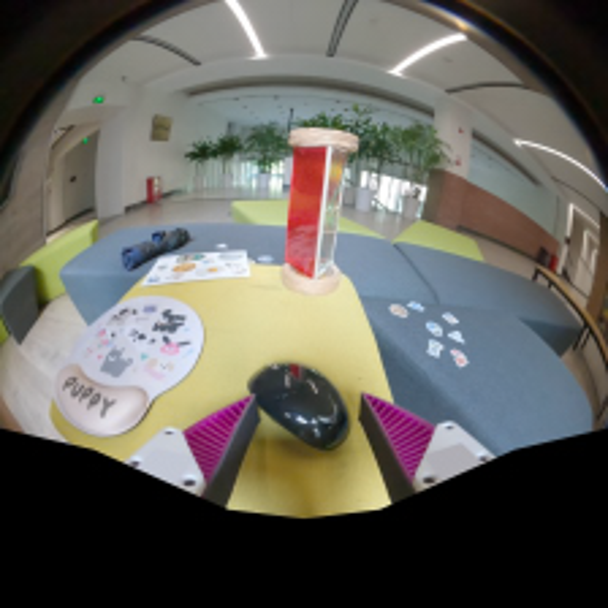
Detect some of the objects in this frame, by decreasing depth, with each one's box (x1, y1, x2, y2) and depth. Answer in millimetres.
1. green potted plant: [244, 122, 290, 190], 5019 mm
2. green potted plant: [214, 133, 242, 187], 4924 mm
3. green potted plant: [185, 138, 214, 190], 4847 mm
4. red fire extinguisher box: [147, 176, 163, 204], 3806 mm
5. green potted plant: [356, 122, 396, 212], 3176 mm
6. green potted plant: [394, 122, 451, 220], 3095 mm
7. small white sticker: [388, 304, 410, 318], 448 mm
8. white sticker sheet: [141, 250, 250, 285], 446 mm
9. small white sticker: [426, 320, 442, 337], 401 mm
10. small white sticker: [426, 339, 442, 358], 363 mm
11. small white sticker: [451, 350, 470, 369], 335 mm
12. red hourglass: [282, 128, 358, 293], 273 mm

